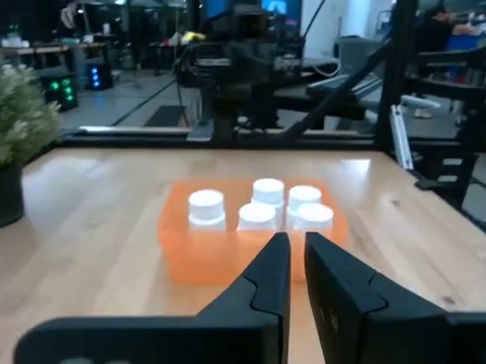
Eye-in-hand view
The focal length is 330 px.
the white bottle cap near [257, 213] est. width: 1.3 in.
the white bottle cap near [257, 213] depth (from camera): 12.5 in.
